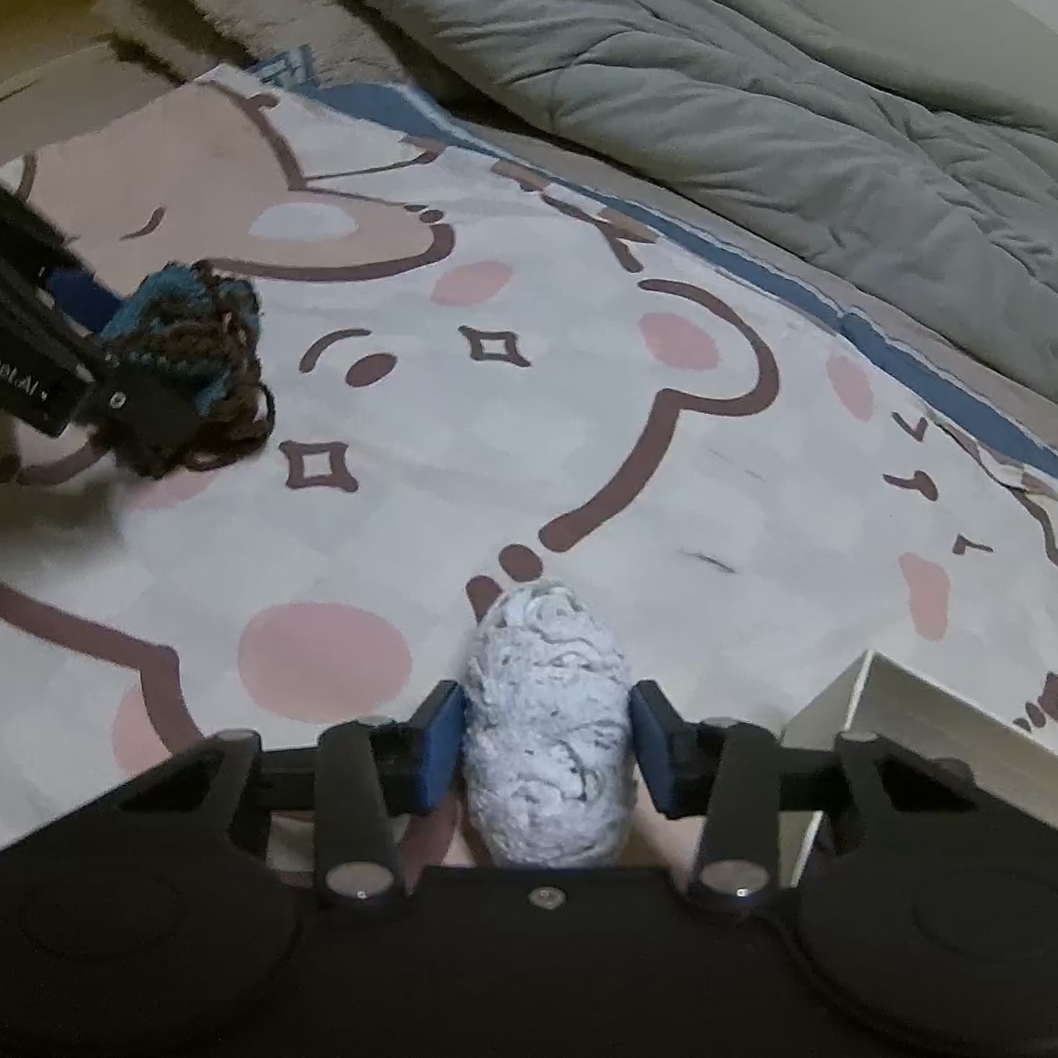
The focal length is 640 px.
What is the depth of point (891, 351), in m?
0.379
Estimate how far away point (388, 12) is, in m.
0.438
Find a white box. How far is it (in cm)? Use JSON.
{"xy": [874, 695], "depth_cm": 16.0}
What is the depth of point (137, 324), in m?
0.180
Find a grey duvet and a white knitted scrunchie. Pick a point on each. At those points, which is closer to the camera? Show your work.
Grey duvet: pixel (669, 59), depth ≈ 45.0 cm
White knitted scrunchie: pixel (545, 750), depth ≈ 12.3 cm
Compare the depths: 12.3 < 45.0
Closer: white knitted scrunchie
